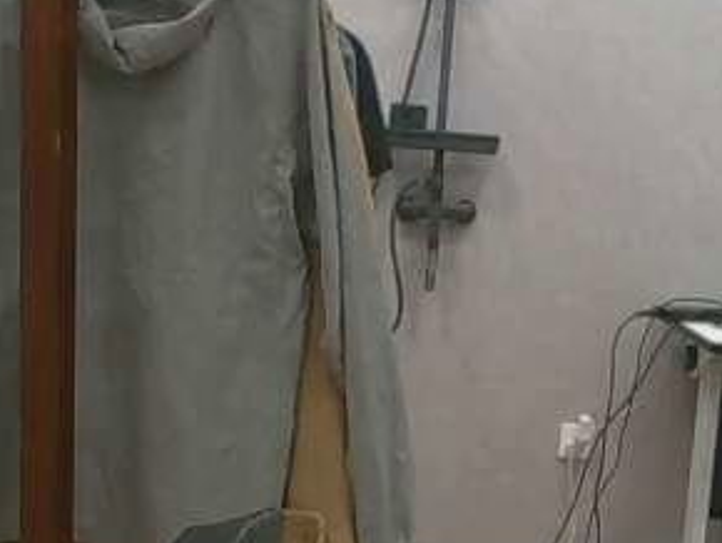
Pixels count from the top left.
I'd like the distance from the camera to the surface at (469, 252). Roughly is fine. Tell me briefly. About 2.4 m from the camera.
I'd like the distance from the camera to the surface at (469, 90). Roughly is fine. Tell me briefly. About 2.3 m from the camera.
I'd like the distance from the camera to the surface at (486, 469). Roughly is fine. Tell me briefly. About 2.4 m from the camera.
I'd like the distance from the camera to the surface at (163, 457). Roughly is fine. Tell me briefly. About 1.0 m from the camera.
